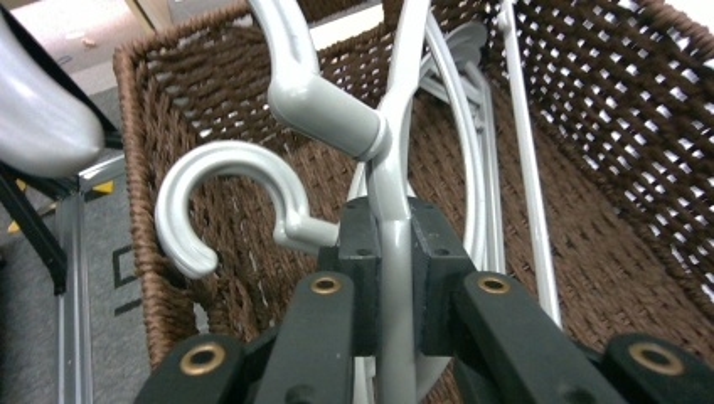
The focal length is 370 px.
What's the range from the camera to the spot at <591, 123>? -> 23.8cm
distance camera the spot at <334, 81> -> 28.3cm
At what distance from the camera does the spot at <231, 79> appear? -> 24.7cm
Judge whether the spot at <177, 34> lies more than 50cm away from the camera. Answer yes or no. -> no
